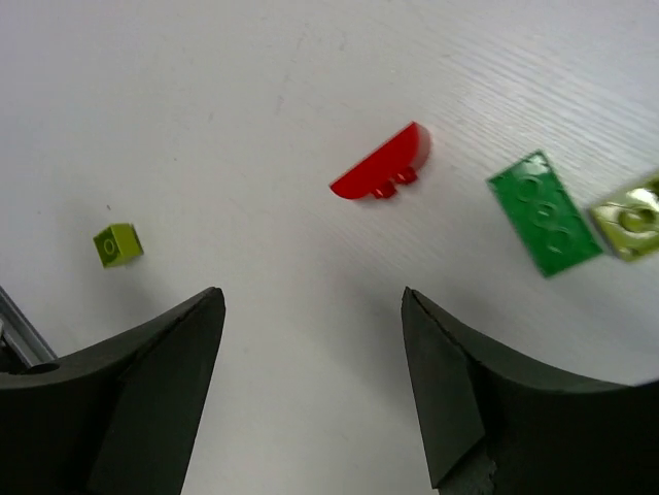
**How much more forward travel do the fingers need to be level with the green plate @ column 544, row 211?**
Along where the gripper points, the separation between its tips and the green plate is 75 mm.

**How much more forward travel do the fingers need to be level with the yellow-green brick?**
Along where the gripper points, the separation between its tips and the yellow-green brick is 58 mm.

**how much to nudge the hand left or right for the yellow-green brick**
The sideways correction needed to align the end effector with the yellow-green brick is 155 mm to the right.

